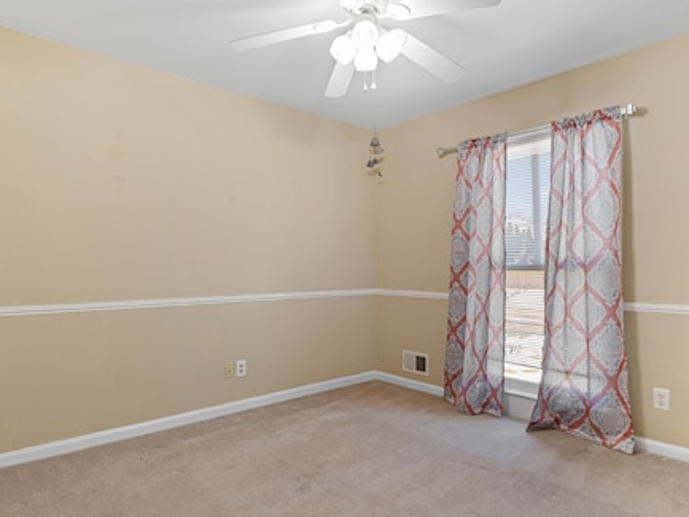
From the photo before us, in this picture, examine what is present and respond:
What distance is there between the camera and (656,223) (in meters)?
2.60

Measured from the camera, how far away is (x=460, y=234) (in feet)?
11.5

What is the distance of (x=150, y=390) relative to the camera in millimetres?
2927

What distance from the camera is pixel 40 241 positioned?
2584 millimetres

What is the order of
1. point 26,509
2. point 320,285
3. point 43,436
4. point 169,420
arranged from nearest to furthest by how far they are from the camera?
point 26,509
point 43,436
point 169,420
point 320,285

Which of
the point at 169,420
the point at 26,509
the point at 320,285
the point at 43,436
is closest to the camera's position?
the point at 26,509

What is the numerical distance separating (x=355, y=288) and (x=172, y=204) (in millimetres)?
1778

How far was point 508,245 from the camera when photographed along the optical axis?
3296mm

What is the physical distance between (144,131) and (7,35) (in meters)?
0.79

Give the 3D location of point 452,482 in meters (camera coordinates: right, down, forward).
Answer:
(0.55, 1.14, 2.23)

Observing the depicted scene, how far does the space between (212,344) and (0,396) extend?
1213 millimetres

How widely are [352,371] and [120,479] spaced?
217 centimetres

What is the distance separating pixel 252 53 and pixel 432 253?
6.70 feet

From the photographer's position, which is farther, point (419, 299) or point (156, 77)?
point (419, 299)

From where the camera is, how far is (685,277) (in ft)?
8.16

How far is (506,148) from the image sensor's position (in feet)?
10.8

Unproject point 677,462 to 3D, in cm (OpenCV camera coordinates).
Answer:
(185, 113, 242)

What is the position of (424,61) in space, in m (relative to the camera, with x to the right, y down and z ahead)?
(0.39, -0.96, 2.25)

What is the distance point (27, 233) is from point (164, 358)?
42.8 inches

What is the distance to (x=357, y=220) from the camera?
4188 millimetres

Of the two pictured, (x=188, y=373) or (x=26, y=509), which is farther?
(x=188, y=373)

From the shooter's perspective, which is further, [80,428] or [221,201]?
[221,201]

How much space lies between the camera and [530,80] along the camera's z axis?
316 cm
